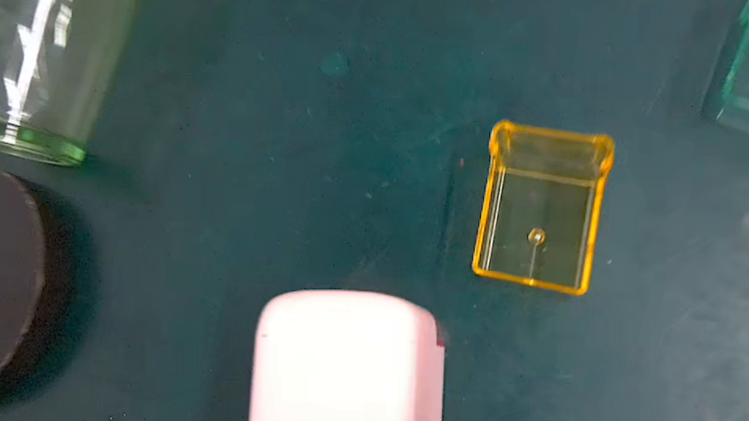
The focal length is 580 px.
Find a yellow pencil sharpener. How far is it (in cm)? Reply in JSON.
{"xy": [548, 177], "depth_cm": 25.7}
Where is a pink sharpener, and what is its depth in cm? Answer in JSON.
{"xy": [347, 349], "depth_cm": 17.8}
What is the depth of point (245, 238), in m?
0.282
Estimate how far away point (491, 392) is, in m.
0.242
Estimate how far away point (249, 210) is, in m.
0.285
